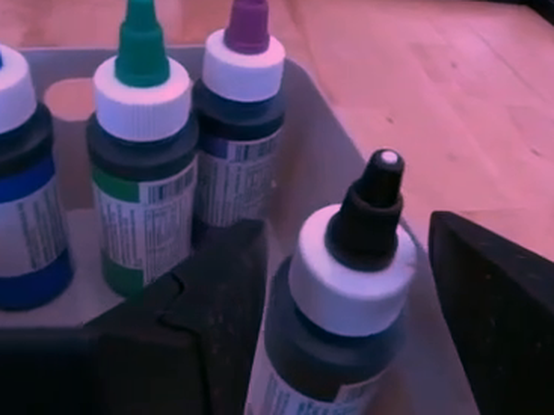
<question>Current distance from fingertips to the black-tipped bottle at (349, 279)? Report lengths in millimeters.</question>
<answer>16</answer>
